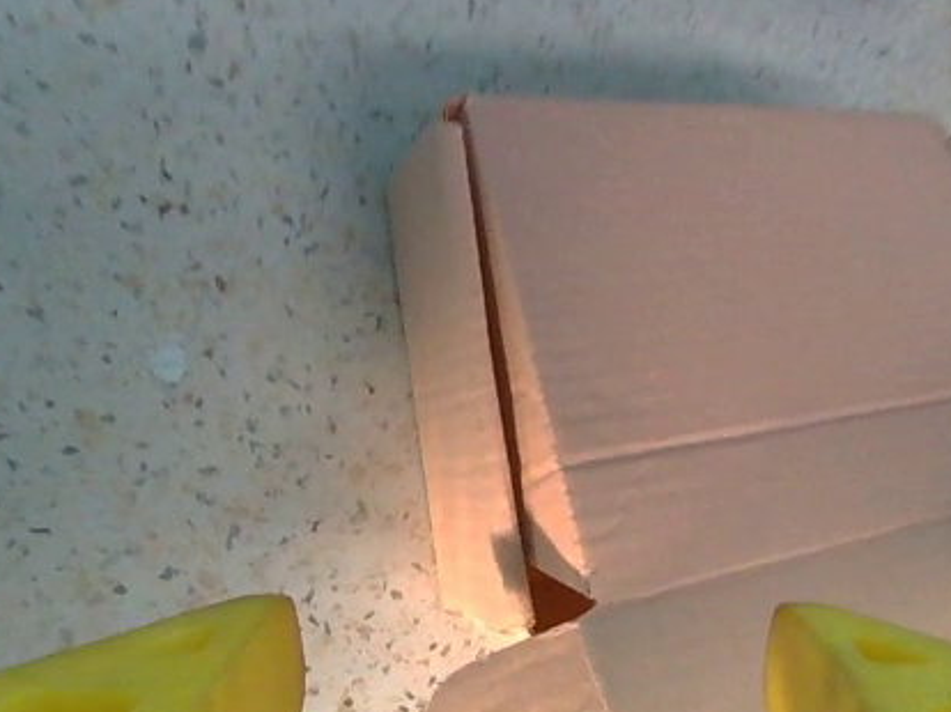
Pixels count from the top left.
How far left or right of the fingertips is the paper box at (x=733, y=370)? 0.040 meters to the right, approximately.
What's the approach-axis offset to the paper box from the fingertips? About 0.089 meters.
